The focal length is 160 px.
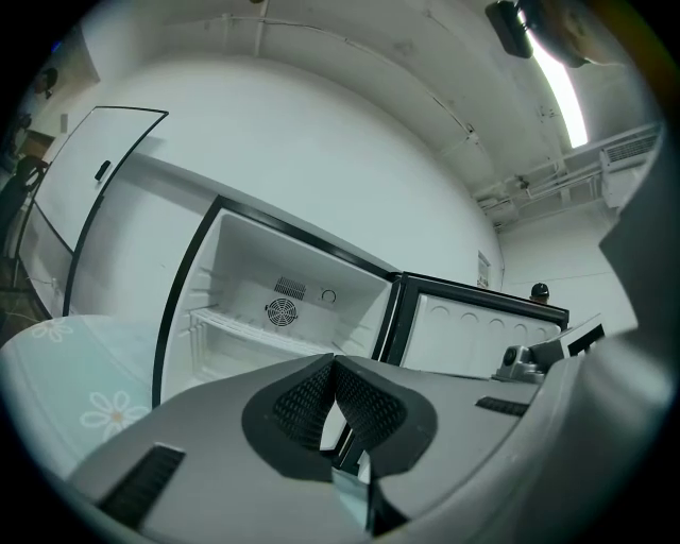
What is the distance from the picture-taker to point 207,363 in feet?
1.08

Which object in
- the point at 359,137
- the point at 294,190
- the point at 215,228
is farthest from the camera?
the point at 359,137

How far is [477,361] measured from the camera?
0.21 m

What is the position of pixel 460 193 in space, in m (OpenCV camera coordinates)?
(1.387, -0.905, 1.479)

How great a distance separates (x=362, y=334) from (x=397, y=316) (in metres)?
0.10

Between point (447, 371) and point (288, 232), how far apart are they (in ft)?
1.21

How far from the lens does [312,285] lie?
0.47 meters

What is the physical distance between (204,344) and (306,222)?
0.63 m

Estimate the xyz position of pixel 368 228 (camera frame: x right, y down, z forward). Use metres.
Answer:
(0.157, -0.242, 0.865)

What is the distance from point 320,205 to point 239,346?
2.280 ft

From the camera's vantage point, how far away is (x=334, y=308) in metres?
0.48

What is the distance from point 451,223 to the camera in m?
1.27

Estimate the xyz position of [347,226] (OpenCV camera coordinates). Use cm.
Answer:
(4.3, -23.9, 81.6)

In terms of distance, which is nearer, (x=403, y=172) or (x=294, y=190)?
(x=294, y=190)

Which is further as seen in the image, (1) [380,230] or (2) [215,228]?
(1) [380,230]

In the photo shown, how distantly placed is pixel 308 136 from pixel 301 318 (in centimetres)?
103.6

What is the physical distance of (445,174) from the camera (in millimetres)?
1393

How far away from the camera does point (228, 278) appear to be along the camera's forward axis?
0.36 meters

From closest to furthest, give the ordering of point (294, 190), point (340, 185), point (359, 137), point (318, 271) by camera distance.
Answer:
point (318, 271) → point (294, 190) → point (340, 185) → point (359, 137)

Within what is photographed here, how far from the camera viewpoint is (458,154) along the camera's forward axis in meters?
1.25

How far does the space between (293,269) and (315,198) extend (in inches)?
19.62

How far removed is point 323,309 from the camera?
0.47 meters

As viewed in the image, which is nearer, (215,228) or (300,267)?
(215,228)
